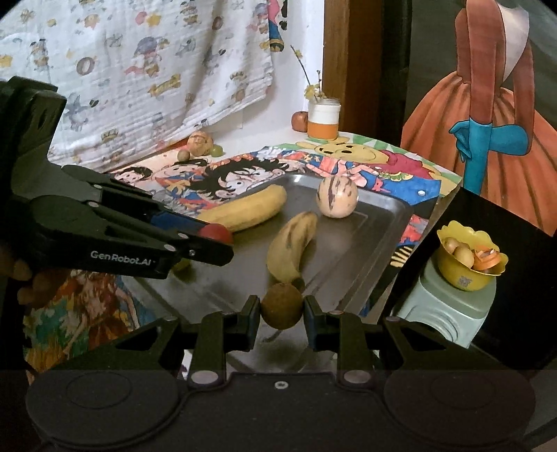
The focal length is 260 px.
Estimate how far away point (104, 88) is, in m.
0.325
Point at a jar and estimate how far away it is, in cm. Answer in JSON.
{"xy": [323, 120], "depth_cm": 58.1}
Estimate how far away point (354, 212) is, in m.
0.316
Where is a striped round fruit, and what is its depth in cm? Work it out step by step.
Position in the image: (337, 196)
Endpoints: (337, 175), (337, 218)
Size in pixels = 218 - 175 = 43 px
Physical size ≈ 4.9 cm
Depth = focal length · physical size / size in pixels = 260 · 4.9 / 43 = 29.6 cm
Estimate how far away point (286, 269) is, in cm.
19.9
